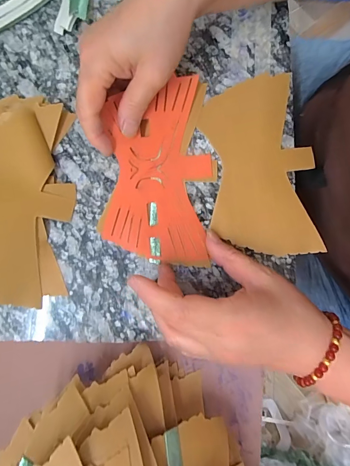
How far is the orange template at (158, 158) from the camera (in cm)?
28.1
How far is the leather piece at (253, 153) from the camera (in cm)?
29.2
